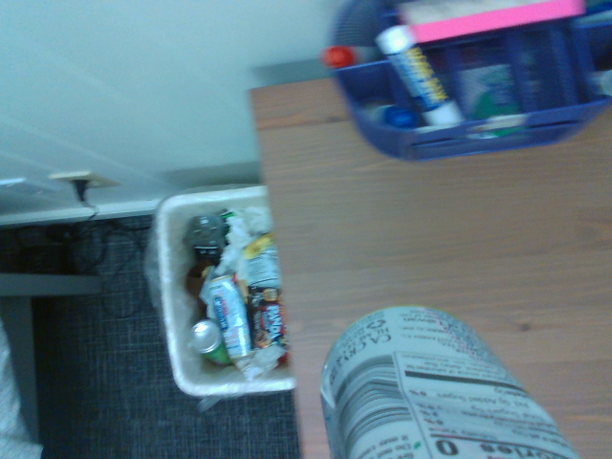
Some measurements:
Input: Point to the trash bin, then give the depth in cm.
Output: column 172, row 288, 105.0 centimeters
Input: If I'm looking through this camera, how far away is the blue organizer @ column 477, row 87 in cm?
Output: 51.7
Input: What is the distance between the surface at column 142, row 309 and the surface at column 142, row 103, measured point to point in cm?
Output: 77.5
